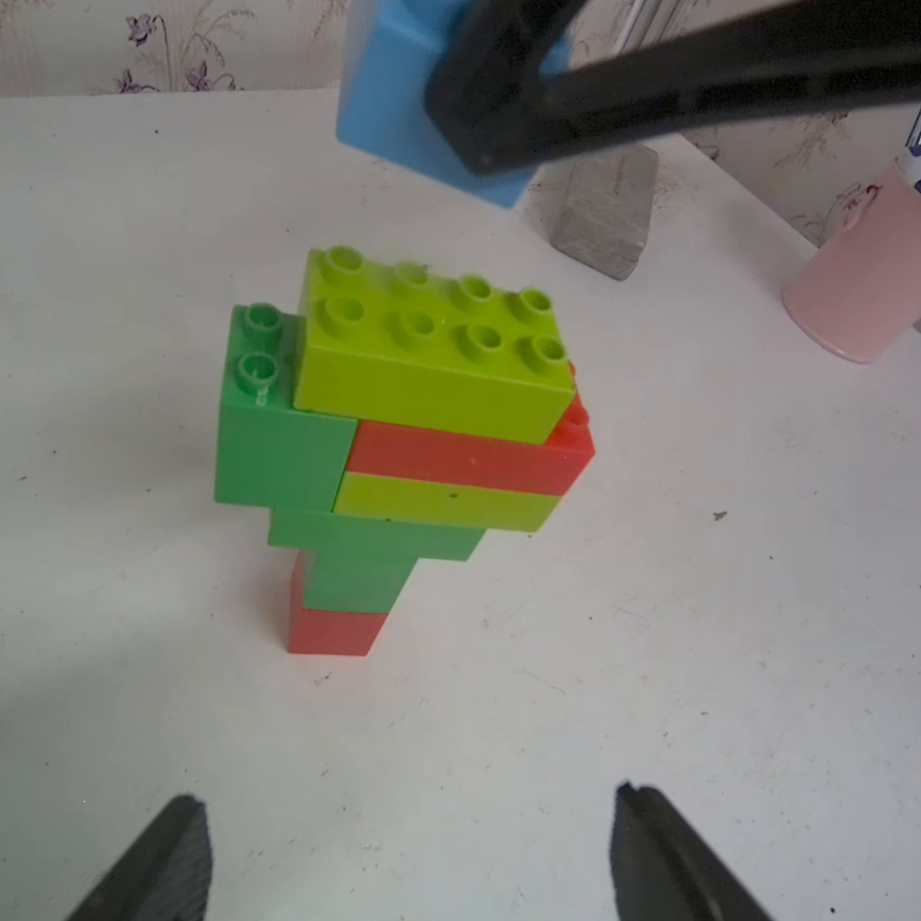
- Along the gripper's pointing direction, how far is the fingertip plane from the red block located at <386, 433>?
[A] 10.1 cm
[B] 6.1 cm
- [B]
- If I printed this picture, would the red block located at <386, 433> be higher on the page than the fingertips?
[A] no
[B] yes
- [B]
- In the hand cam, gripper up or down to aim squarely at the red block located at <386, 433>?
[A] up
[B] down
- [A]
